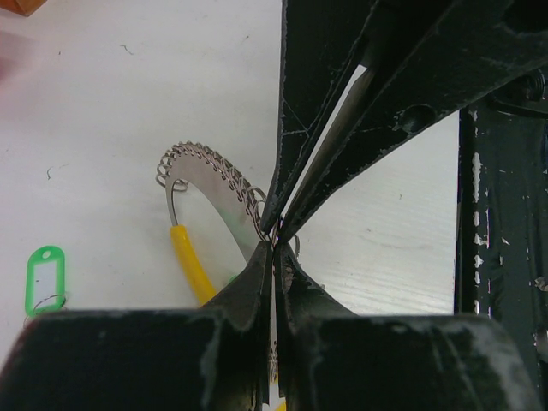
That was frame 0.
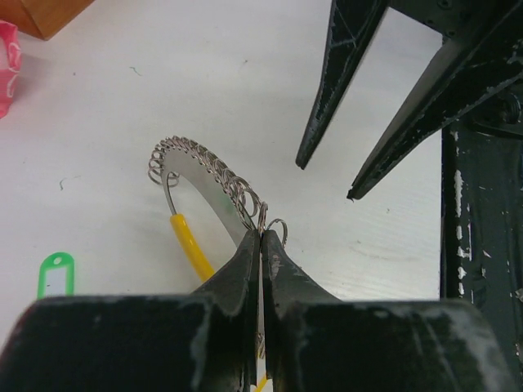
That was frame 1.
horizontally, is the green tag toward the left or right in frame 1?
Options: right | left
left
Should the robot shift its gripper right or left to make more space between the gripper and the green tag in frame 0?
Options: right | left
right
